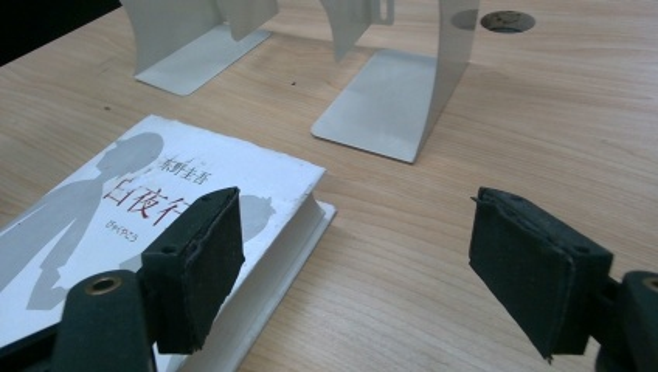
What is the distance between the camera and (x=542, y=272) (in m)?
0.064

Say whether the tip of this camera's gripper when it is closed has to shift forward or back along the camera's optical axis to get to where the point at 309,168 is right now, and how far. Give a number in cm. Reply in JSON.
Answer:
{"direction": "forward", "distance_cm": 6.2}

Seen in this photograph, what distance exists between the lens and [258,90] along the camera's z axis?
0.307m

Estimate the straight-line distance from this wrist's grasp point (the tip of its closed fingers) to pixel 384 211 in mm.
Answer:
92

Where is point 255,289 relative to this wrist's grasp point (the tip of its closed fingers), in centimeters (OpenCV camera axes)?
(-4.4, 4.4, 5.1)

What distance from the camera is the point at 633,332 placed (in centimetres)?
5.2

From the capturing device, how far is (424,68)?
290mm

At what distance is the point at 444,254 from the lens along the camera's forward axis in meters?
0.178

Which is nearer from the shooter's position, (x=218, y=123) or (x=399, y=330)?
(x=399, y=330)

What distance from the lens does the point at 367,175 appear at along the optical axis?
0.221 metres

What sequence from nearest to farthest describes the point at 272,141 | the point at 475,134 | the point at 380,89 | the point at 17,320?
the point at 17,320, the point at 475,134, the point at 272,141, the point at 380,89

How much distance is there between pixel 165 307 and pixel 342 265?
125mm

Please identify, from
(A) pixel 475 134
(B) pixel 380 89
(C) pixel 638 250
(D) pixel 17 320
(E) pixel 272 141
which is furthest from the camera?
(B) pixel 380 89

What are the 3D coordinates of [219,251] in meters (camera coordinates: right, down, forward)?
(-0.025, 0.015, 0.078)

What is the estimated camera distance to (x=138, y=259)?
151 mm

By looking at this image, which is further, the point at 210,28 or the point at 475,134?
the point at 210,28

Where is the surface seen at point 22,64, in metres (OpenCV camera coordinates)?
(-0.389, -0.155, 0.427)

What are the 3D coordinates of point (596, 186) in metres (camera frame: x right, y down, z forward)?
(0.153, 0.001, 0.190)

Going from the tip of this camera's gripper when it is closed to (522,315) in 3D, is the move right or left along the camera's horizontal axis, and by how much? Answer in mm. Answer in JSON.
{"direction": "right", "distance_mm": 32}

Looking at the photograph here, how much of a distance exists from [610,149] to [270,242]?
21.3 cm

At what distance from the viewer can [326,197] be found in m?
0.214

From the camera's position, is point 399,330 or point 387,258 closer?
point 399,330

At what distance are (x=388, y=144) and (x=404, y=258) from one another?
86 mm

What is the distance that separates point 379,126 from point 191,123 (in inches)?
6.32

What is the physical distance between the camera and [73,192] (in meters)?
0.190

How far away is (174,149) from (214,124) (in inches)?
3.40

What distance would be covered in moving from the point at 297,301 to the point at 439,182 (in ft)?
0.364
